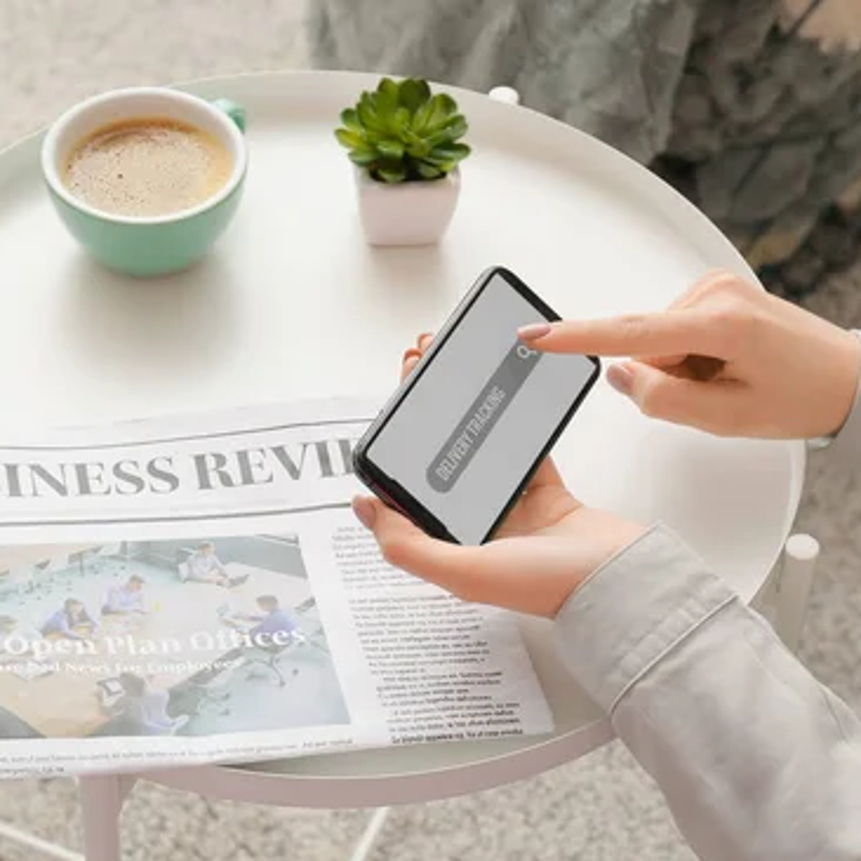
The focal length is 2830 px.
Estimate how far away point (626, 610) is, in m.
1.336
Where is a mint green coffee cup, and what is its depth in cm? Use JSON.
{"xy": [147, 231], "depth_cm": 150.2}
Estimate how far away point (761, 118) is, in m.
1.972
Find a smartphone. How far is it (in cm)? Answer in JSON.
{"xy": [474, 415], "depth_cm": 139.4}
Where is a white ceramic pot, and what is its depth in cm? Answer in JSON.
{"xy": [405, 210], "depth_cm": 154.1}
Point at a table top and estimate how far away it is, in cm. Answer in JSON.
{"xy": [325, 342], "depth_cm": 152.5}
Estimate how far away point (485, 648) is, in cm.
138.7
